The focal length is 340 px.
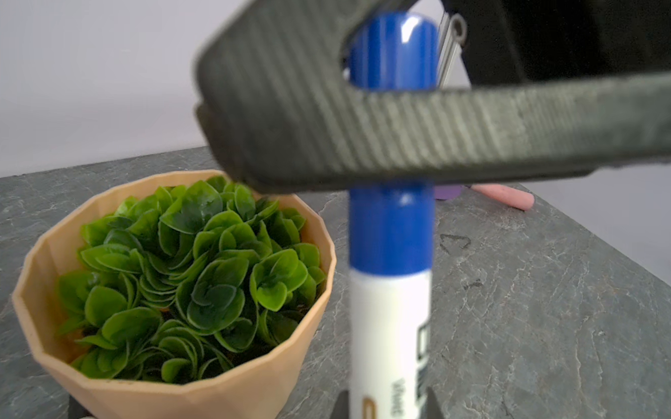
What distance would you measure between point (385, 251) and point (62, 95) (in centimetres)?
46.7

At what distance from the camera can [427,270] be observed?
5.0 centimetres

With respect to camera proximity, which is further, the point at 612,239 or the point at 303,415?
the point at 612,239

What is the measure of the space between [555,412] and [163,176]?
342mm

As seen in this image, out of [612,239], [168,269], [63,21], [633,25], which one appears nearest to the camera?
[633,25]

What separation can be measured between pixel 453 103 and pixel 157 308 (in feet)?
0.55

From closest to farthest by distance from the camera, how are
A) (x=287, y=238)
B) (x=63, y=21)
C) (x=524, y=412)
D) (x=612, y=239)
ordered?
1. (x=287, y=238)
2. (x=524, y=412)
3. (x=63, y=21)
4. (x=612, y=239)

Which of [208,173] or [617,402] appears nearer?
[208,173]

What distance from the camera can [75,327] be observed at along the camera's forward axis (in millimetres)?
174

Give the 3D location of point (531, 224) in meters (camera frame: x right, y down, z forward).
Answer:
(0.289, 0.020, 0.466)

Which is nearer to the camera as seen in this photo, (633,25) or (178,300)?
(633,25)

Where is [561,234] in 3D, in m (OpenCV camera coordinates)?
(0.330, 0.033, 0.456)

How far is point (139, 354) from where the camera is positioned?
6.57 inches

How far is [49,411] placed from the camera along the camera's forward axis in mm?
233

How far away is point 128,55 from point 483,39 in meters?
0.44

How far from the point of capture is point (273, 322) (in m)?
0.18

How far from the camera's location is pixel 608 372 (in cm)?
29.5

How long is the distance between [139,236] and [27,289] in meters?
0.04

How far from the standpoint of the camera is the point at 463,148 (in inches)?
1.54

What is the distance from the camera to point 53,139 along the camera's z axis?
41.0 cm

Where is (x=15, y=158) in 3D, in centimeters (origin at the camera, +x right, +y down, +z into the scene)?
(-32.7, -4.9, 40.0)

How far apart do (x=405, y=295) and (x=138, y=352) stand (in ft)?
0.53

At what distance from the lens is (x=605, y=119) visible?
3.8 cm
